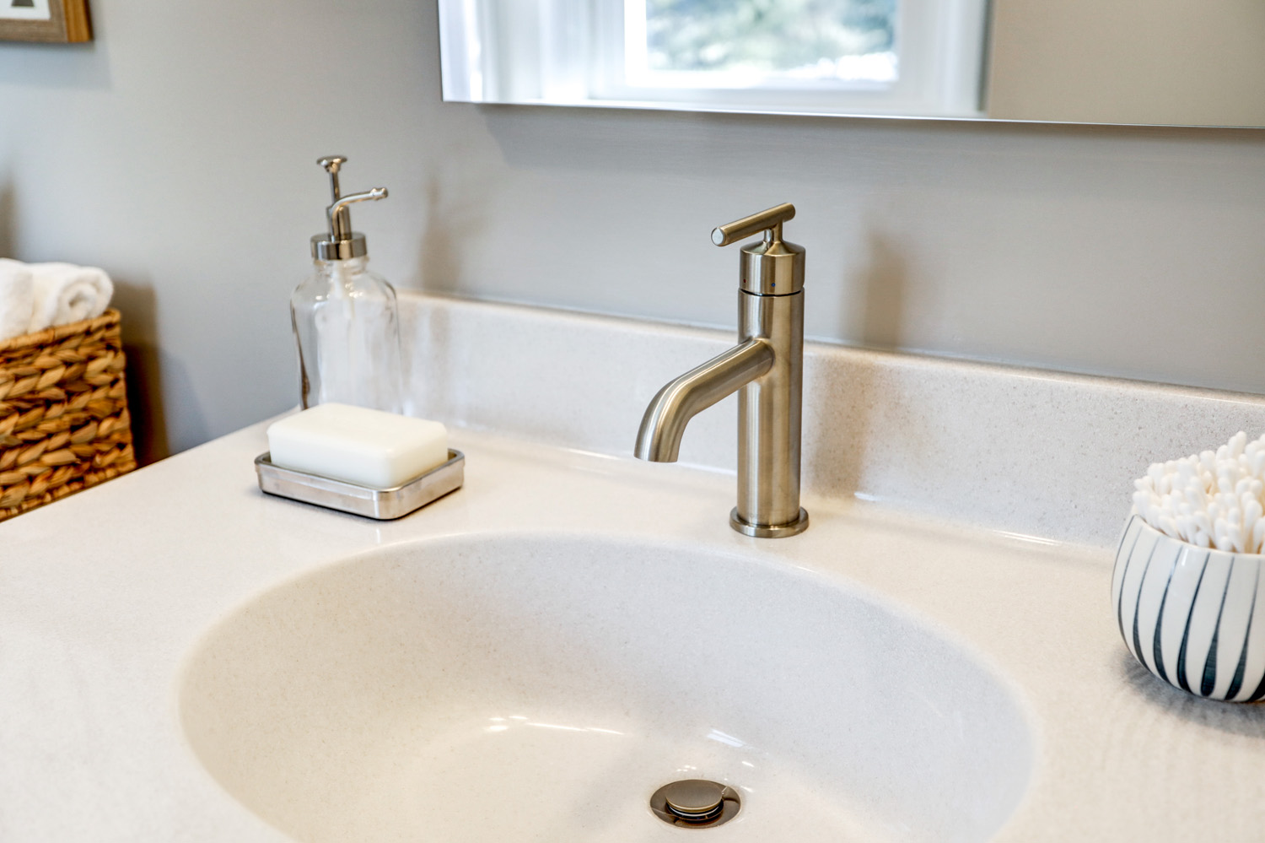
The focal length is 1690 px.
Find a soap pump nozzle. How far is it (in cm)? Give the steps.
Location: (341, 218)
Edge pixels: (339, 260), (344, 157)
Span in pixels = √((344 - 339)² + (260 - 157)²) = 103 px
Physical span ≈ 6.5 cm
Depth = focal length · physical span / span in pixels = 1690 · 6.5 / 103 = 106.7 cm
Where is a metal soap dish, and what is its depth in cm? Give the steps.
Location: (363, 494)
Edge pixels: (260, 486), (457, 489)
Span in pixels = √((457 - 260)² + (489 - 486)²) = 197 px
Physical span ≈ 12.0 cm
Depth = focal length · physical span / span in pixels = 1690 · 12.0 / 197 = 102.9 cm
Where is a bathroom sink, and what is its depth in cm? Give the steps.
Location: (597, 698)
Edge pixels: (180, 685), (1021, 716)
Span in pixels = √((1021 - 180)² + (716 - 685)²) = 842 px
Physical span ≈ 47.9 cm
Depth = focal length · physical span / span in pixels = 1690 · 47.9 / 842 = 96.1 cm
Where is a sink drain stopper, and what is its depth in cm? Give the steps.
Location: (695, 802)
Edge pixels: (650, 802), (740, 804)
Span in pixels = √((740 - 650)² + (804 - 802)²) = 90 px
Physical span ≈ 5.0 cm
Depth = focal length · physical span / span in pixels = 1690 · 5.0 / 90 = 93.9 cm
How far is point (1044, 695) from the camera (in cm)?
84.2
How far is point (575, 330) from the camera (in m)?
1.083
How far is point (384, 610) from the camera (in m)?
0.993
